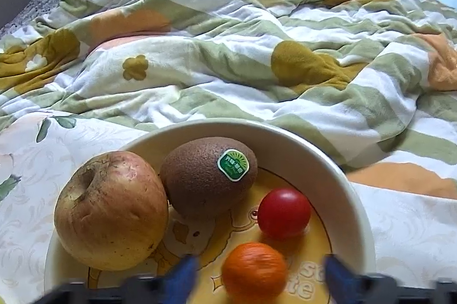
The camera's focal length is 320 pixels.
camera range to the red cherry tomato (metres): 0.18
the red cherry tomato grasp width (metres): 0.03
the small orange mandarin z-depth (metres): 0.16
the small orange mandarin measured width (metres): 0.03
